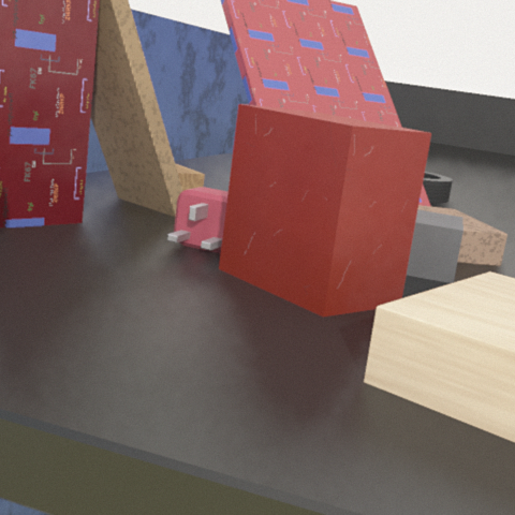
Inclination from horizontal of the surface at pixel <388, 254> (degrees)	90
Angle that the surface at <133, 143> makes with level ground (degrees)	63
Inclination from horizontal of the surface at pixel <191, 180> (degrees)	90
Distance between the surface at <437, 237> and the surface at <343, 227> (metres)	0.125
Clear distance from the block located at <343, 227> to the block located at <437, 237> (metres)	0.051
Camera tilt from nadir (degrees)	76
